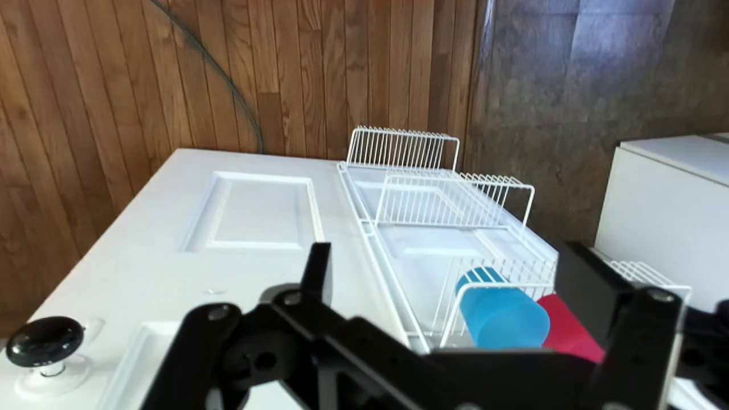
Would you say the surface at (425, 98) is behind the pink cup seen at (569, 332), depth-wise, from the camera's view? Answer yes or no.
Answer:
yes
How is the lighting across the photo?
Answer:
Bright on the left, dimmer at upper right
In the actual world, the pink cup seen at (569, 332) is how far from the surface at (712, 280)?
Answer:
~85.8 cm
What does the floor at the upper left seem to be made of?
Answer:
Wooden planks
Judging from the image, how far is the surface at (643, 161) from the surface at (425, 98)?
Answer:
~65.0 cm
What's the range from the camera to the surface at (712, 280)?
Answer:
~101.9 cm
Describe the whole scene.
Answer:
A white paneled door with a dark round knob lies flat above a wood plank floor, with white wire racks resting on it. A blue cup and a pinkish-red cup sit by the nearest rack, and black gripper parts cross the bottom of the view. A white boxy object stands at the right, near a darker tiled-looking floor.
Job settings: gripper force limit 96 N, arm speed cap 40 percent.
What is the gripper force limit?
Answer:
The gripper force limit is 96 N.
